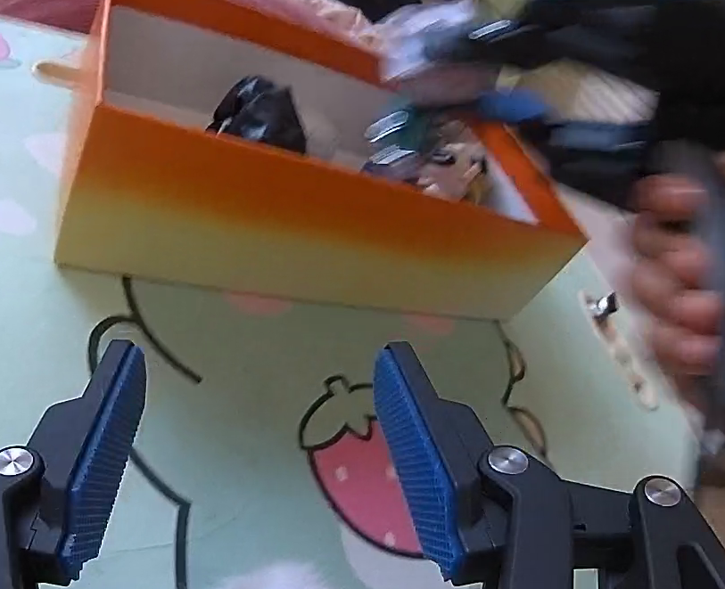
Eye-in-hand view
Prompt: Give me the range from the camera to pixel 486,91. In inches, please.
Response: It's 9.0 inches away.

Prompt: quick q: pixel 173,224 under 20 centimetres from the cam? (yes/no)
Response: Yes

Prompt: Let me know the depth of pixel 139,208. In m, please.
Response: Approximately 0.161 metres.

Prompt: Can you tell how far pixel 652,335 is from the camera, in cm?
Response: Looks like 16.7 centimetres.

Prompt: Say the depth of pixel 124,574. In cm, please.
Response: Roughly 12.1 centimetres.

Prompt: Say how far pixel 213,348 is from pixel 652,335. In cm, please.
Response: It comes to 15.1 centimetres.

